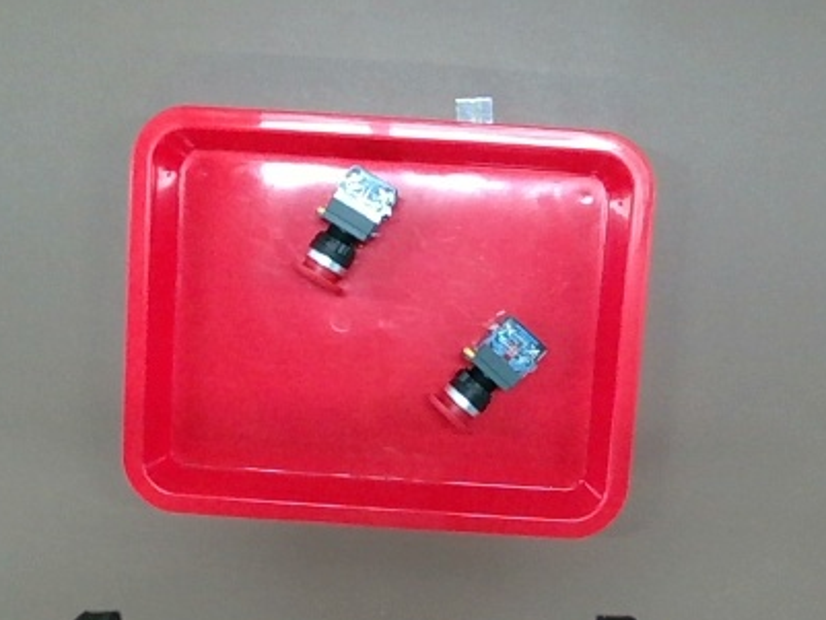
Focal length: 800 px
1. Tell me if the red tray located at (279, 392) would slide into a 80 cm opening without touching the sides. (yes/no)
Yes
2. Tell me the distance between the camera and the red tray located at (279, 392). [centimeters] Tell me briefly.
The red tray located at (279, 392) sits about 54.7 cm away.
